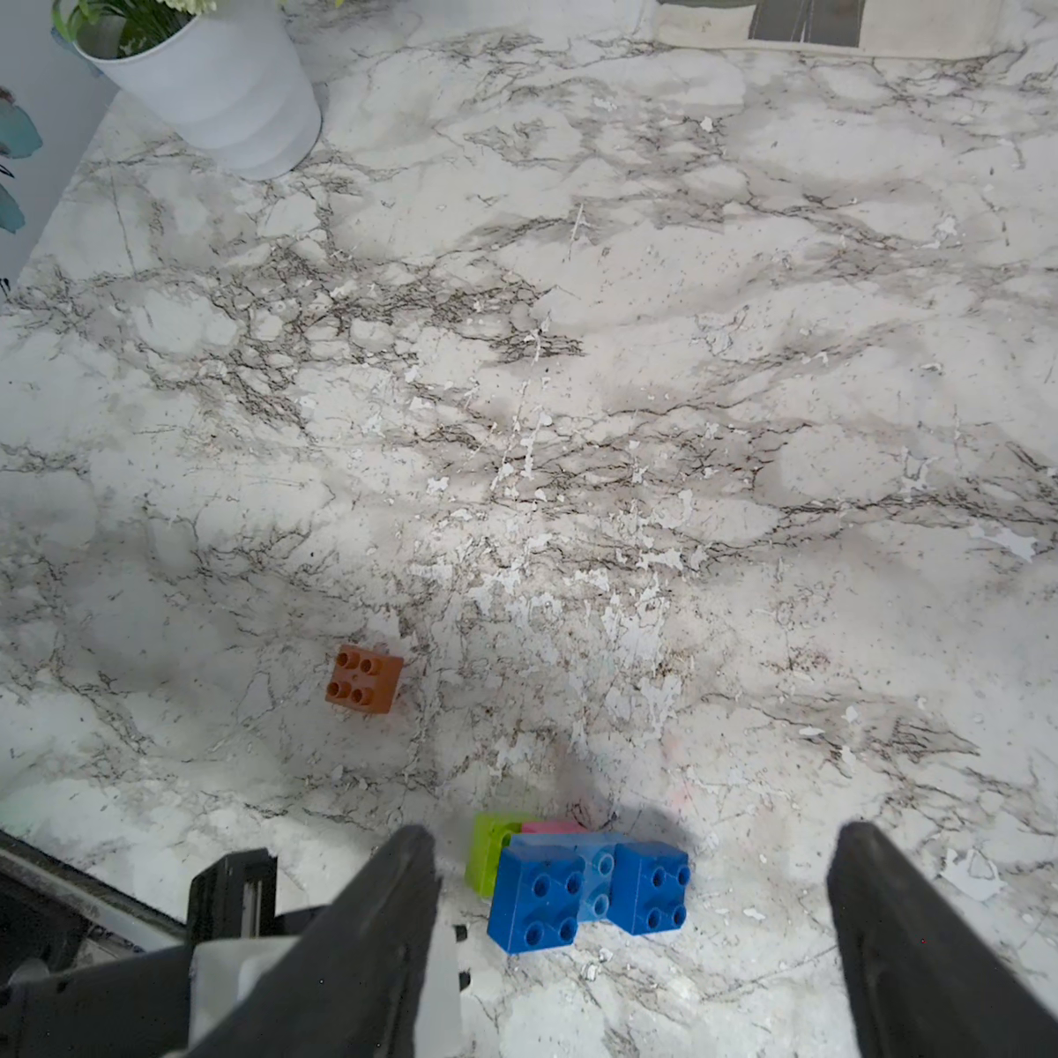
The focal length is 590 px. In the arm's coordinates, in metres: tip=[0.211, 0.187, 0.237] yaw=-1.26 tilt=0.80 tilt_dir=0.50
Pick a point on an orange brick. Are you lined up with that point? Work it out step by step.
Orange brick: at (362, 680)
Where the gripper would land if it went straight down: (706, 777)
Offset right in the picture ≈ -0.194 m
Offset up in the picture ≈ 0.046 m
Picture right, in the arm's axes = (cos(yaw), sin(yaw)) = (cos(-1.26), sin(-1.26)) = (0.306, -0.952)
Picture up, in the arm's axes = (-sin(yaw), cos(yaw)) = (0.952, 0.306)
Move = offset right × picture right + offset up × picture up = -0.194 × (0.306, -0.952) + 0.046 × (0.952, 0.306) = (-0.016, 0.199) m
Goal = tip + move = (0.211, 0.187) + (-0.016, 0.199) = (0.195, 0.386) m
Length of the move = √((-0.016)² + 0.199²) = 0.200 m
Lined up (within 0.02 m)? 0.200 ≥ 0.02, so no
